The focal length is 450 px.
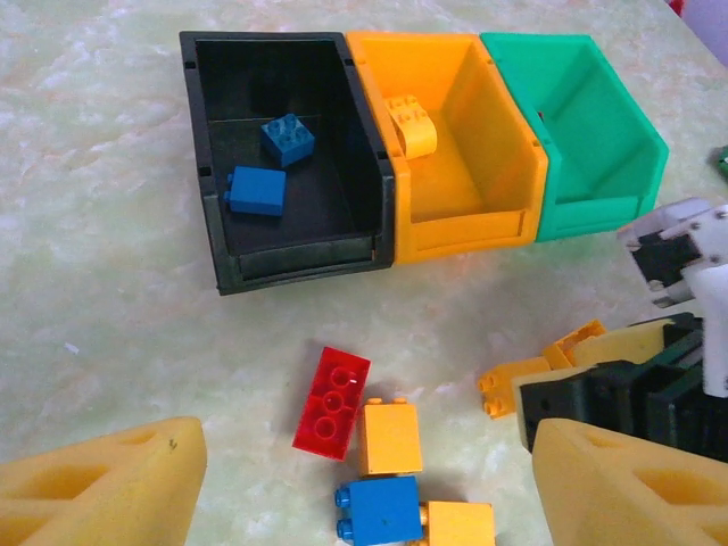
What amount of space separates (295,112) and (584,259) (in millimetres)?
287

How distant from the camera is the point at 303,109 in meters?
0.390

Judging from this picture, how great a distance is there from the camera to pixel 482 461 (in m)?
0.298

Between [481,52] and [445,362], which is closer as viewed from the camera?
[445,362]

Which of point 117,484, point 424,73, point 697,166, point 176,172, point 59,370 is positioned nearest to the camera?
point 117,484

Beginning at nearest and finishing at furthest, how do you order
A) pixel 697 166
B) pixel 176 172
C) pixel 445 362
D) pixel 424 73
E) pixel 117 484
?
pixel 117 484, pixel 445 362, pixel 176 172, pixel 424 73, pixel 697 166

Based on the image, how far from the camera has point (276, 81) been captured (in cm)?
35.6

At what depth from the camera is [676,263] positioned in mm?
180

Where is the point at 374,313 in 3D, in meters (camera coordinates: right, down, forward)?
(0.008, 0.030, 0.330)

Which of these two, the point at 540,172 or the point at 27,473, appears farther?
the point at 540,172

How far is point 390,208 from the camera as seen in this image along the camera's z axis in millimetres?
299

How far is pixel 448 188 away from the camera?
39.5 cm

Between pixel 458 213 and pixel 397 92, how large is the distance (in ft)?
0.403

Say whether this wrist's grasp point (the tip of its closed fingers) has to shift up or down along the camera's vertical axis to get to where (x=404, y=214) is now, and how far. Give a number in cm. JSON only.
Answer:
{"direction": "up", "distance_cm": 6.9}

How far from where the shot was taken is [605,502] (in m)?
0.067

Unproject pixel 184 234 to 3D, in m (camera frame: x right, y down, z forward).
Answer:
(-0.131, -0.028, 0.327)

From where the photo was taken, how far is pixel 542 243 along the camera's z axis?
15.47 inches

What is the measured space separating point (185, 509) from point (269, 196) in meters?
0.270

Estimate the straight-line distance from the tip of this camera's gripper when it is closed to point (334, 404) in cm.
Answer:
19.1

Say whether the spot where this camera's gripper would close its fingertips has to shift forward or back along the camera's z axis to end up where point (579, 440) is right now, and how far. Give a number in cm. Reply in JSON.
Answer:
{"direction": "back", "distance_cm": 1.8}

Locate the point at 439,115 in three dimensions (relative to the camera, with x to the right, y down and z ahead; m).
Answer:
(0.074, -0.153, 0.435)

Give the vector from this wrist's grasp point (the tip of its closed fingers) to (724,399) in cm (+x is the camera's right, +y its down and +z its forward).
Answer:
(14.0, 2.0, 7.9)

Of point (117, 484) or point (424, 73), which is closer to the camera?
point (117, 484)

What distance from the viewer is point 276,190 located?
33.6cm

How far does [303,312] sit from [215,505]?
0.429ft

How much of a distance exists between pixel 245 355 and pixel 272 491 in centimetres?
8.6

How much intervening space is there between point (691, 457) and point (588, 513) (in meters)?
0.019
